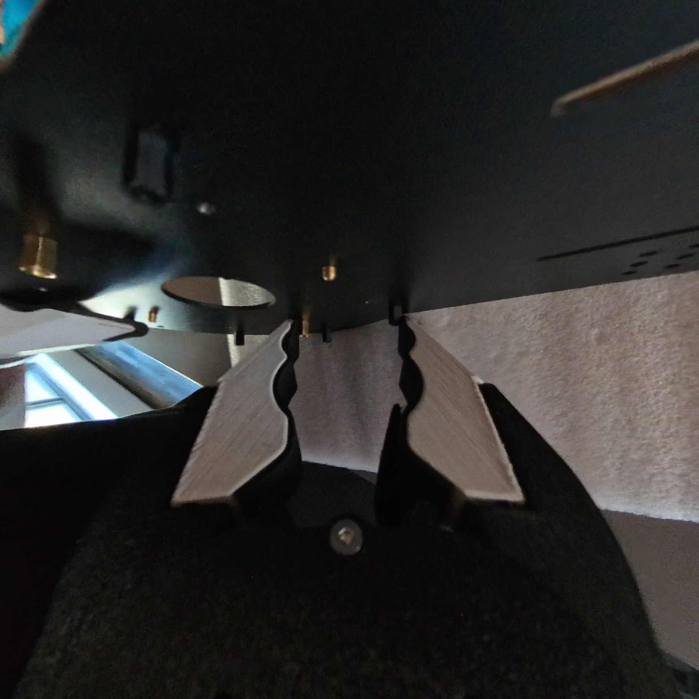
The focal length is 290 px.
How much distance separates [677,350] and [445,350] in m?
0.078

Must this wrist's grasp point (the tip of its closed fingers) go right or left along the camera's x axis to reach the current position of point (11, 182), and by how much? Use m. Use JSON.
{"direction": "left", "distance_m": 0.057}

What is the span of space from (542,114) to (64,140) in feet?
0.221

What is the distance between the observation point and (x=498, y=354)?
13.1 centimetres

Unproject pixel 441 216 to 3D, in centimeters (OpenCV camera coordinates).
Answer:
(2.0, -2.9, 6.3)

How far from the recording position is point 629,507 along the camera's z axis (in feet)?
0.368

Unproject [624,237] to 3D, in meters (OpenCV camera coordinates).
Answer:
(0.070, -0.028, 0.074)

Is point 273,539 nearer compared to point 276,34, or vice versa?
point 276,34

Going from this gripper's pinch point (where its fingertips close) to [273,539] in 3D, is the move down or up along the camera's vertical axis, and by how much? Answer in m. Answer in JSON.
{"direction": "down", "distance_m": 0.048}

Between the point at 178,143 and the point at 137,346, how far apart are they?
1.221ft

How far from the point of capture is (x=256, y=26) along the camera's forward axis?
1.17 inches

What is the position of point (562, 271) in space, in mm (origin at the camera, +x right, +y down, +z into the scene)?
(69, -26, 95)

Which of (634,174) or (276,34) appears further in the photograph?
(634,174)

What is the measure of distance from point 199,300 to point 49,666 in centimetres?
10.8

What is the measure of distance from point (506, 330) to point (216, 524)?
0.126 meters

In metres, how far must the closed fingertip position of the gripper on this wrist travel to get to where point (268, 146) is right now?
0.110

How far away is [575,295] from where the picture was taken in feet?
0.374

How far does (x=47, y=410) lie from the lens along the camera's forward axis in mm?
2778

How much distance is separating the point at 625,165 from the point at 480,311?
8.5cm

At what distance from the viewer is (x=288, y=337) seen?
118mm

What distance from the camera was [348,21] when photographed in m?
0.030

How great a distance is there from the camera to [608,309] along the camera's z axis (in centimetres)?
10.9

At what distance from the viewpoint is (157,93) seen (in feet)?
0.116

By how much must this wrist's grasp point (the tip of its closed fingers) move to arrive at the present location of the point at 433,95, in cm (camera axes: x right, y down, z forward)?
(1.1, -1.7, -11.5)
